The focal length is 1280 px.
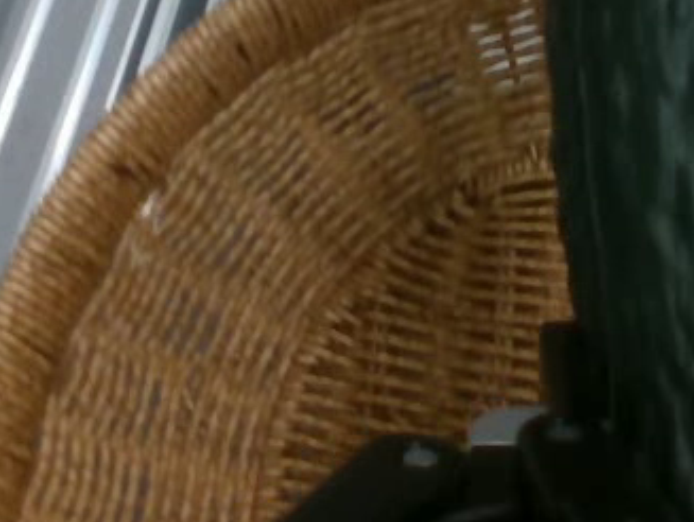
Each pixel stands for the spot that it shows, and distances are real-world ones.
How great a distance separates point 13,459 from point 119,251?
0.169 feet

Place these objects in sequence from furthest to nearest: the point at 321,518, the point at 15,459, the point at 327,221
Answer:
the point at 327,221 > the point at 15,459 > the point at 321,518

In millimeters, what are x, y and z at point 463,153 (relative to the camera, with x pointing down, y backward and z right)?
(-28, -332, 30)

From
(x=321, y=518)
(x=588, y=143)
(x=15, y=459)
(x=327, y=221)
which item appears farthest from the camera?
(x=327, y=221)

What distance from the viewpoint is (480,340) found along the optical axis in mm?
328

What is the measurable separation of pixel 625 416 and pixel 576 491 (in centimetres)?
3.0

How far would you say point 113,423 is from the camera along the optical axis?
313 mm

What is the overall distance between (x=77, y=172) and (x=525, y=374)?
119mm

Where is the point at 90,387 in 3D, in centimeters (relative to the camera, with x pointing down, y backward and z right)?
(2.9, -31.0, -5.9)

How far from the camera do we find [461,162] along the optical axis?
33.3 centimetres

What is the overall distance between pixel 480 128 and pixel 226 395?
0.305 ft

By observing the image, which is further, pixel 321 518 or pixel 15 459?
pixel 15 459

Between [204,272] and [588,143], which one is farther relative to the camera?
[204,272]

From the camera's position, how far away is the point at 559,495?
120mm

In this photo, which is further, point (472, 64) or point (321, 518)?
point (472, 64)

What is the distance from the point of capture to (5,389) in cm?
29.5

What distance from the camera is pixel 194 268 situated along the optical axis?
1.058ft

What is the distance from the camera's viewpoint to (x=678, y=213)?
144 mm

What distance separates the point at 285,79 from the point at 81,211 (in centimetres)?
5.8

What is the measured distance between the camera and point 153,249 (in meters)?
0.32

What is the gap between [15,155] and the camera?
411mm

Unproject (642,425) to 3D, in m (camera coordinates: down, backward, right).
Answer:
(0.019, -0.148, 0.034)

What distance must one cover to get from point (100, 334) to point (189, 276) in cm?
2.6
